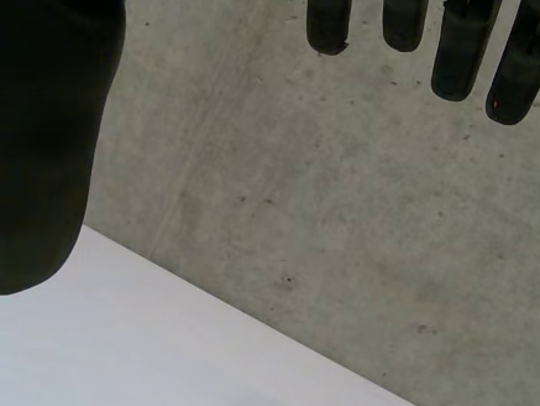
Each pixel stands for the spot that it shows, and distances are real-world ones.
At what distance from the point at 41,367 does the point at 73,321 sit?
0.084 metres

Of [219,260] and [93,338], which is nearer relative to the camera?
[93,338]

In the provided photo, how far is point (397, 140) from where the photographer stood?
65.4cm

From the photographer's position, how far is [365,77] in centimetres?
65.7

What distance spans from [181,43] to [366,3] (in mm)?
266

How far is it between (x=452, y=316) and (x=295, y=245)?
242 millimetres

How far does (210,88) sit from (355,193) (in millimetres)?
255

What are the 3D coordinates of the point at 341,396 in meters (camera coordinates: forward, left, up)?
(0.623, -0.094, -0.253)

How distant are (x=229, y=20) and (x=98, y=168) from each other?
0.298m

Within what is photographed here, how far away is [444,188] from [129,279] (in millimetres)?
446

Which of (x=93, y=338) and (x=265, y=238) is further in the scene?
(x=265, y=238)

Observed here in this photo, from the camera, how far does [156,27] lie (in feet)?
2.365

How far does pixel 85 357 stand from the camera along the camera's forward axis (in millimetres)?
498

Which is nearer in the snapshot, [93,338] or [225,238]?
[93,338]

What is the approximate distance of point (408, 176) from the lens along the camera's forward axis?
0.655 m

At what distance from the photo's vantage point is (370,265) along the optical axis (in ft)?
2.231

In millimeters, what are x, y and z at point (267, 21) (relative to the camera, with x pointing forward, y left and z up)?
(682, 2, 250)

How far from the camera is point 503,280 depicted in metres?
0.634

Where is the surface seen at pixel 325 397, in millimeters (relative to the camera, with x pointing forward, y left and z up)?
(605, -71, -247)

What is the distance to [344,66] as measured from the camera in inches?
26.07

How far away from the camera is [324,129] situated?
677 mm
